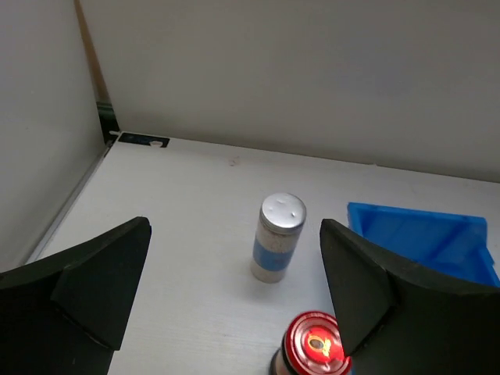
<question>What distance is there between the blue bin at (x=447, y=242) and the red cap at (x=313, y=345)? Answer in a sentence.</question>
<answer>My estimate is 327 mm.</answer>
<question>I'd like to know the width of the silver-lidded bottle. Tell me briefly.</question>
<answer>55 mm, roughly.</answer>
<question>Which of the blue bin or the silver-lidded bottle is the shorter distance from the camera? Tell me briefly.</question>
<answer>the silver-lidded bottle</answer>
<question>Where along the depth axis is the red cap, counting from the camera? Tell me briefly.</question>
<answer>Depth: 290 mm.</answer>
